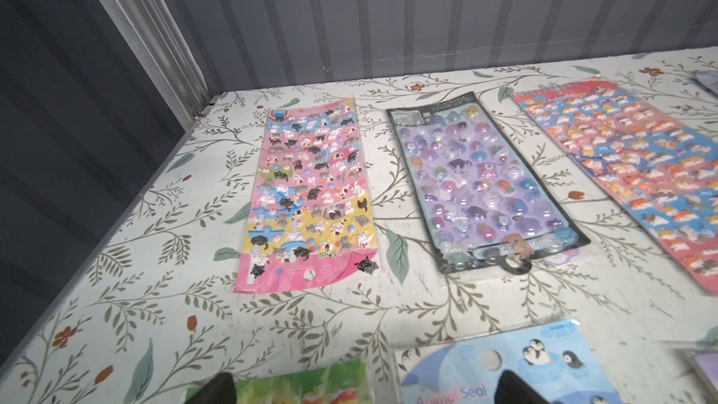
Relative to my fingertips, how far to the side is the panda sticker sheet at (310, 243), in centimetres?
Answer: 3.8 cm to the left
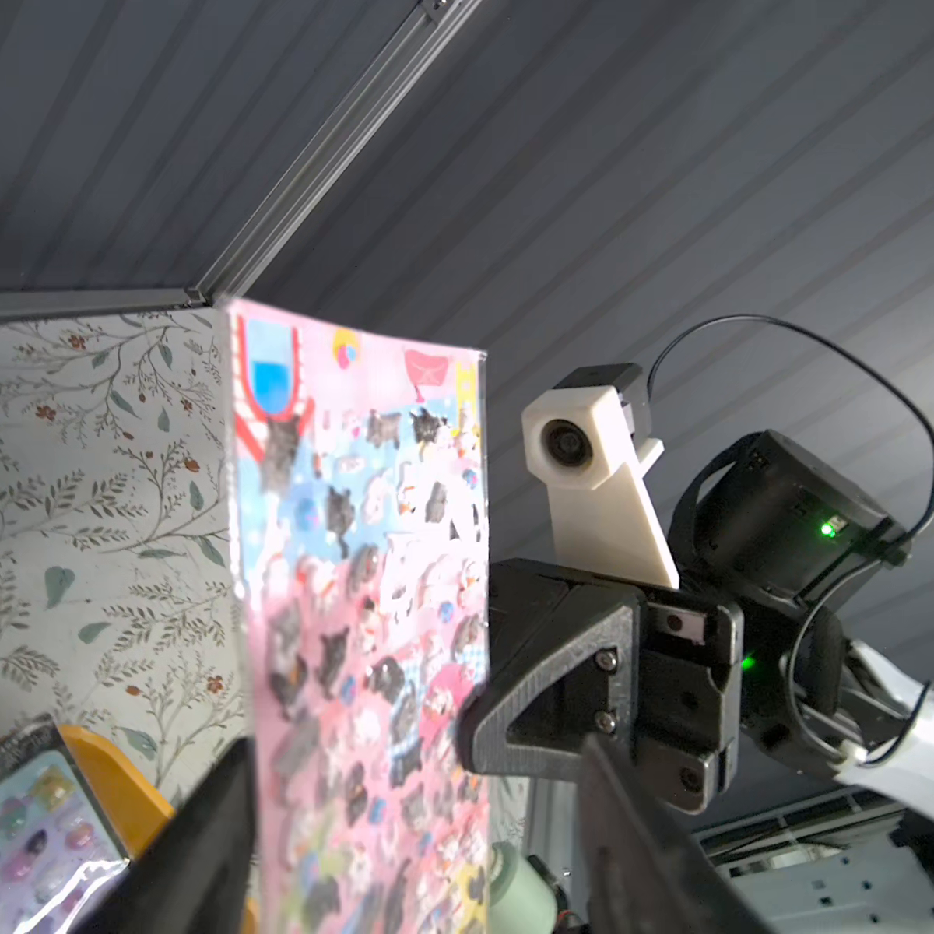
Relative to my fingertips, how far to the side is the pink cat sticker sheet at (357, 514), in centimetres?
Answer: 1.2 cm to the left
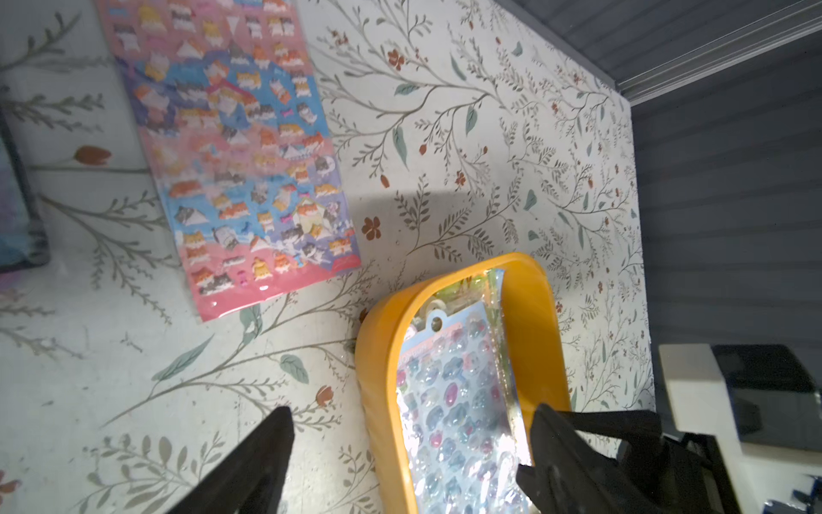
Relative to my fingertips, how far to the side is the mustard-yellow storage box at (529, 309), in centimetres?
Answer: 9.8 cm to the right
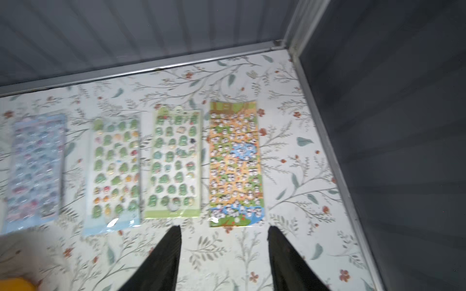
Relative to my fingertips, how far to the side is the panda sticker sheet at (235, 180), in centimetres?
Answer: 1.6 cm to the right
